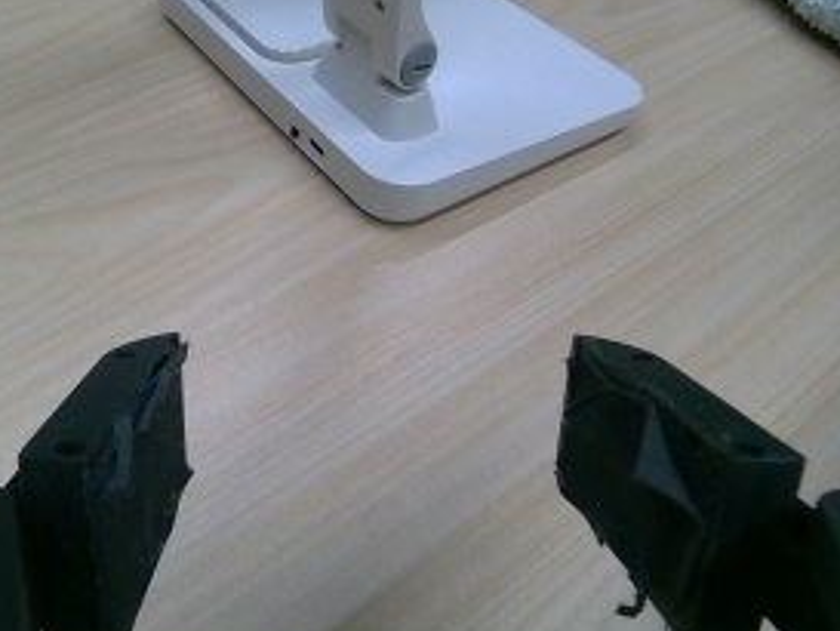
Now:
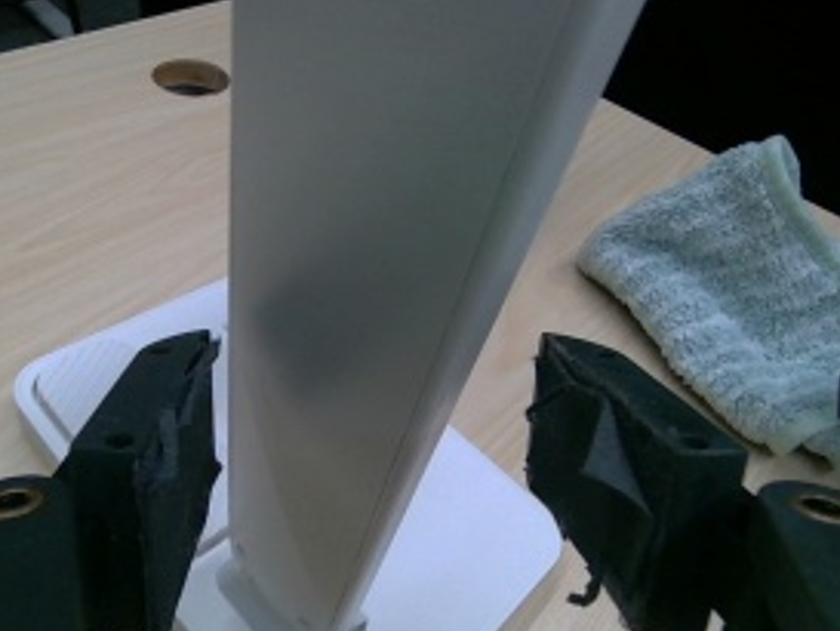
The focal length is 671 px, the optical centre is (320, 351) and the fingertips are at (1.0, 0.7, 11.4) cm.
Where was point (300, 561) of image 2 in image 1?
out of view
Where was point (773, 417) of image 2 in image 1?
out of view
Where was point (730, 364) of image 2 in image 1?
out of view
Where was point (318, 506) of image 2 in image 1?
out of view
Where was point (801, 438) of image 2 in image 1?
out of view
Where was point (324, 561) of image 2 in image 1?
out of view
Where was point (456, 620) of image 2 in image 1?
[523, 120]
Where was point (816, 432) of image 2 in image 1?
out of view
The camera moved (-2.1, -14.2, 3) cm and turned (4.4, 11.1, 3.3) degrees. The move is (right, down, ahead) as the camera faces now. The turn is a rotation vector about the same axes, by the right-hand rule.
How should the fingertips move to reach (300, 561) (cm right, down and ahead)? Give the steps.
Match in image 1: out of view, so can't triangulate
Estimated depth ≈ 13.8 cm
Right of the camera = (x − centre x) × depth / focal length = (300 − 320) × 13.8 / 671 = -0.4 cm
Down from the camera = (y − centre y) × depth / focal length = (561 − 351) × 13.8 / 671 = 4.3 cm
Offset = (right, down, depth) − fingertips = (-0.4, 4.3, 13.8) − (1.0, 0.7, 11.4) = (-1.4, 3.6, 2.4) cm
Between the fingers? no
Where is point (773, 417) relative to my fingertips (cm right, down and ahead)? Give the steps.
Match in image 1: out of view, so can't triangulate
Estimated depth ≈ 26.8 cm
Right of the camera ≈ 18.3 cm
Down from the camera ≈ 2.6 cm
Offset = (right, down, depth) − fingertips = (18.3, 2.6, 26.8) − (1.0, 0.7, 11.4) = (17.3, 1.9, 15.4) cm
Between the fingers? no
